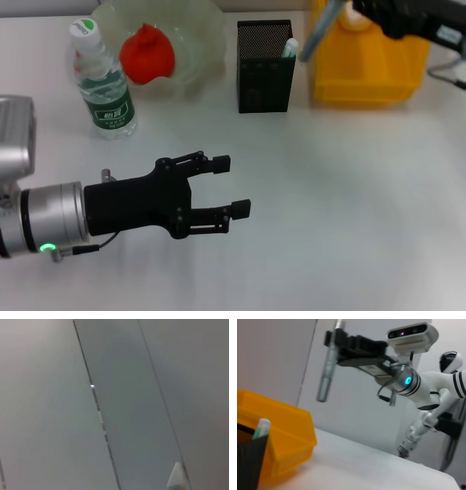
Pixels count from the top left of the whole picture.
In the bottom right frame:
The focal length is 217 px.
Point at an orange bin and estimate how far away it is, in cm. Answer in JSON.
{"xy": [283, 432], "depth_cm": 49.0}
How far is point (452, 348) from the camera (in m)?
2.309
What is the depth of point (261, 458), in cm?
30.7
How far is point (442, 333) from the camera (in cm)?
231.3
